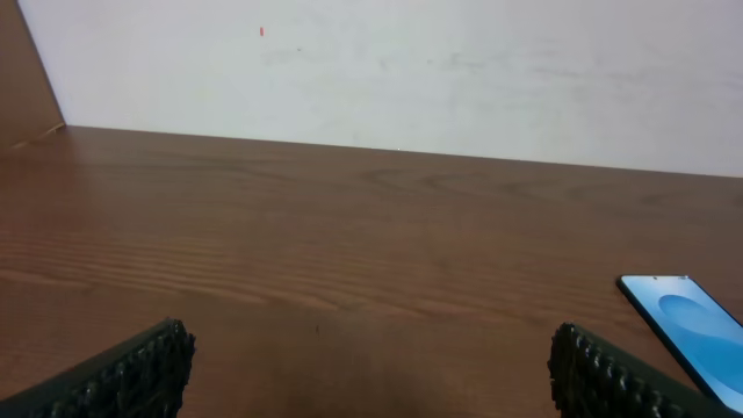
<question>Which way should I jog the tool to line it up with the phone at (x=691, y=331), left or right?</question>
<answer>I'd say right.</answer>
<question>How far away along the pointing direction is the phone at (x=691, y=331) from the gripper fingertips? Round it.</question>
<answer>Roughly 0.16 m.</answer>
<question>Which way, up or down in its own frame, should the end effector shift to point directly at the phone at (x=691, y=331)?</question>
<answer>The gripper should go down.</answer>
